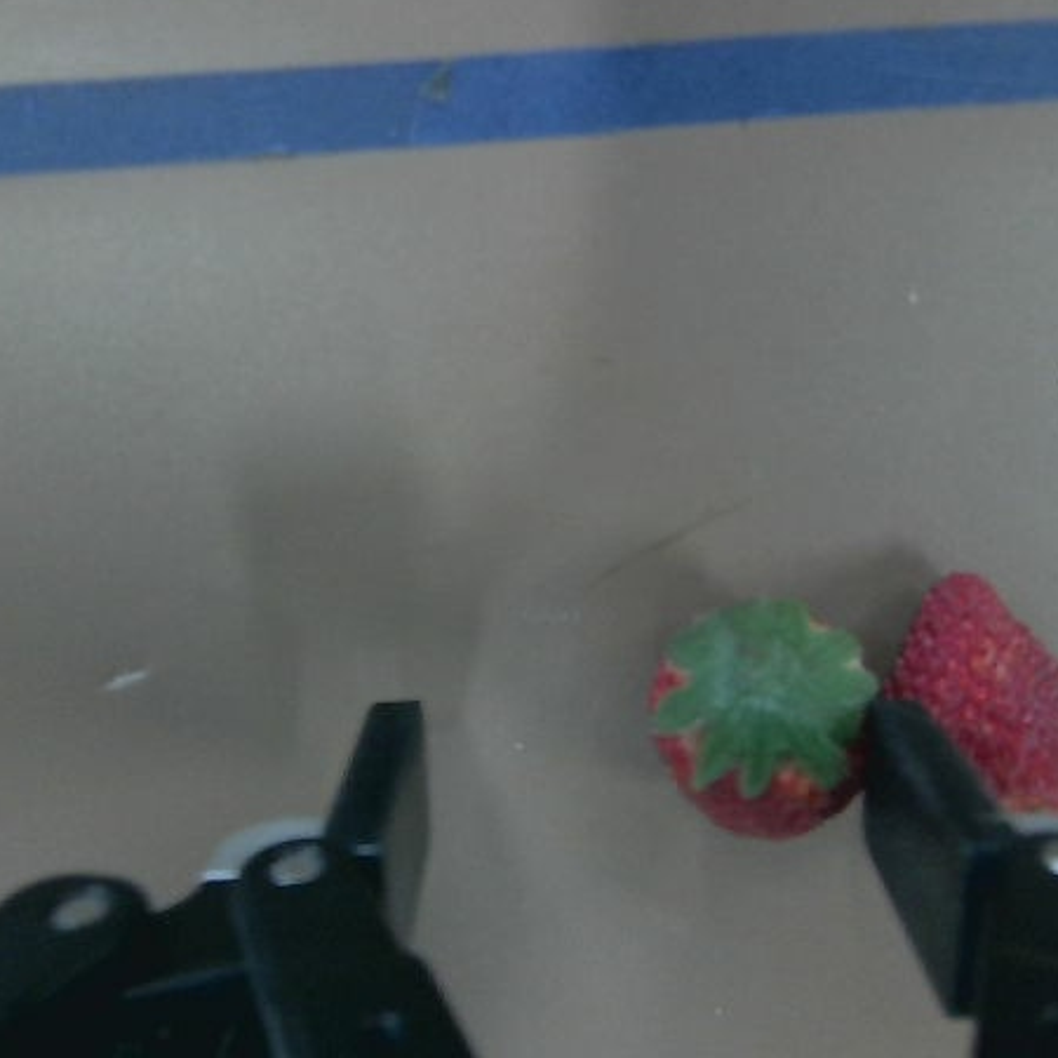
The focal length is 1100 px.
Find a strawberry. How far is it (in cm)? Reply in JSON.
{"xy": [762, 692], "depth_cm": 14.2}
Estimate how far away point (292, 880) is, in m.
0.10
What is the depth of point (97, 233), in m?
0.13
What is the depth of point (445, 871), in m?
0.18
